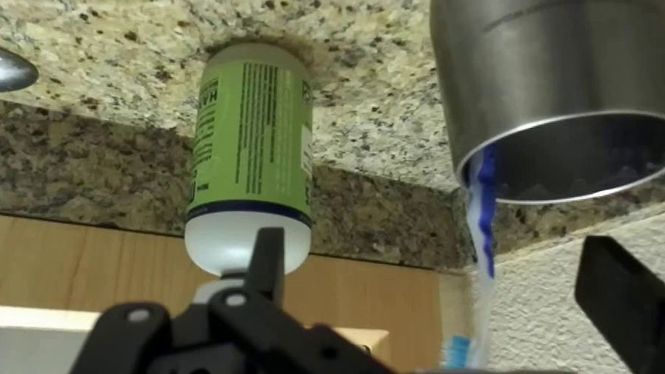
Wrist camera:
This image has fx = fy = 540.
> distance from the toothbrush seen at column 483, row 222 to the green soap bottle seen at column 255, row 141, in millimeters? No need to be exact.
125 millimetres
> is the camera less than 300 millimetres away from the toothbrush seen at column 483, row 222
yes
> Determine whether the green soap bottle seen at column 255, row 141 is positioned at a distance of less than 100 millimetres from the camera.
no
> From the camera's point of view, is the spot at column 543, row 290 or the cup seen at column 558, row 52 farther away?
the spot at column 543, row 290
